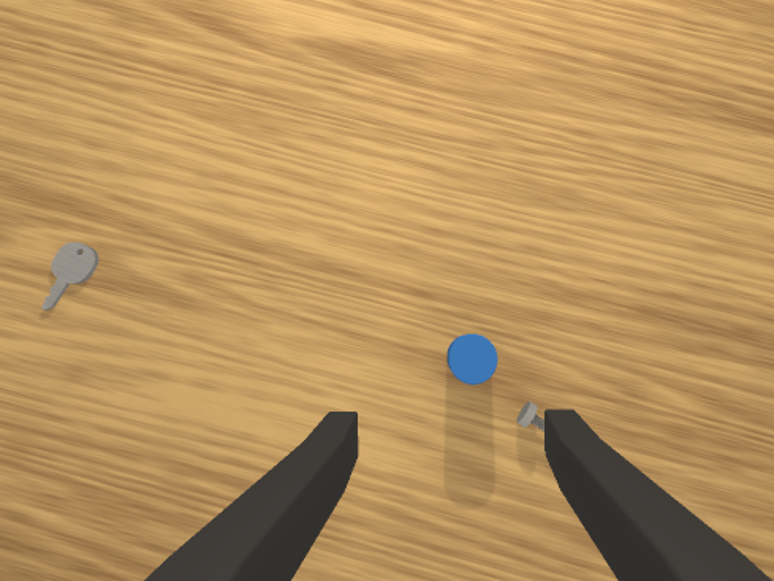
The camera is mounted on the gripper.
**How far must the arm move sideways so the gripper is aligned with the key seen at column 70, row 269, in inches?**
left by 9.2 in

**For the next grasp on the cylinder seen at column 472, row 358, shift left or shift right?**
right

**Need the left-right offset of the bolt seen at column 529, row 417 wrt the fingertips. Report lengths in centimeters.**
right by 4.6 cm

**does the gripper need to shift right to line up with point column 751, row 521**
yes

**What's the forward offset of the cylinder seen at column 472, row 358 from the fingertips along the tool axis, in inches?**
4.1 in

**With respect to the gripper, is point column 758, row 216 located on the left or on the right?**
right

